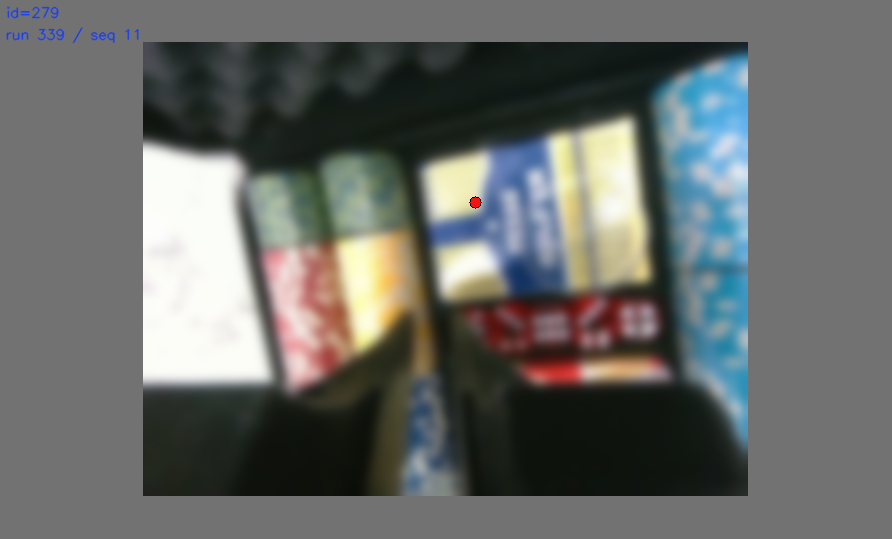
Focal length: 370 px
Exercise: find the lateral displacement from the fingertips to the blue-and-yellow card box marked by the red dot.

1.9 cm to the right

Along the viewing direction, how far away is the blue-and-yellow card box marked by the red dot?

about 16.5 cm

